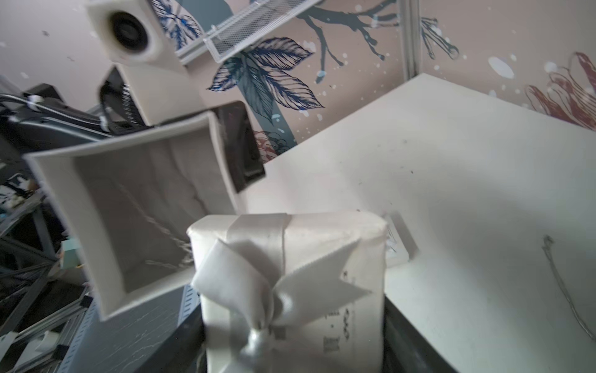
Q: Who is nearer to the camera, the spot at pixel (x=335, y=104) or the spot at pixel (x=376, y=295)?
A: The spot at pixel (x=376, y=295).
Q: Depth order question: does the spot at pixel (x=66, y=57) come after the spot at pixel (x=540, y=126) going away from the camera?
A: Yes.
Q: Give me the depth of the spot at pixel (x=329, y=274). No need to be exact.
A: 75 millimeters.
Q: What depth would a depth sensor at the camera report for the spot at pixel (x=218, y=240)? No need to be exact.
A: 75 millimeters.
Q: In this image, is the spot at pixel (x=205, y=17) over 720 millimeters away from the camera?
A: No.
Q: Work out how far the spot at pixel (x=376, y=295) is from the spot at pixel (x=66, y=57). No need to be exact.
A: 807 millimeters.
